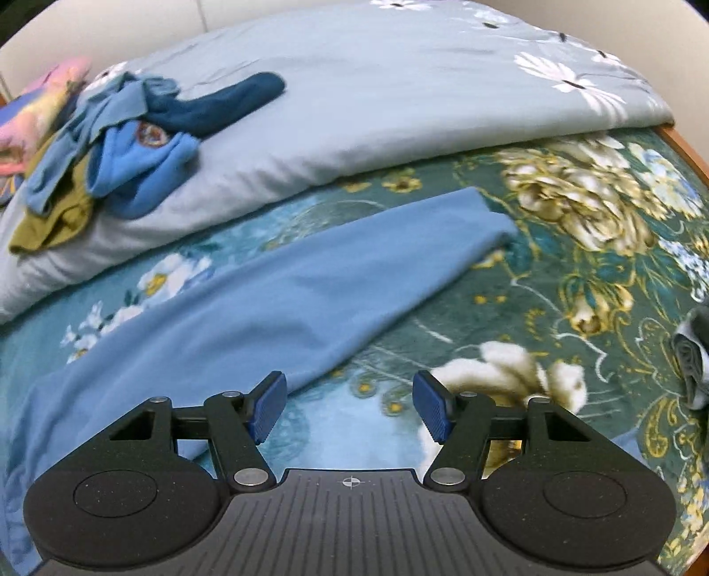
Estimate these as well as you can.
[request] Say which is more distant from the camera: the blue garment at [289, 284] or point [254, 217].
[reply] Point [254, 217].
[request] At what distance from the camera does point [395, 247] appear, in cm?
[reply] 31.0 cm.
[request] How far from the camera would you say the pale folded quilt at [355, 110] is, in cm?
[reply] 37.6 cm.
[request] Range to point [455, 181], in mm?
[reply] 362 mm.
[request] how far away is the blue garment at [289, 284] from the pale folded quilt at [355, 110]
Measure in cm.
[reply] 24.9 cm.
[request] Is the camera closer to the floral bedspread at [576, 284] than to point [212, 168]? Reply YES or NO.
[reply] YES.
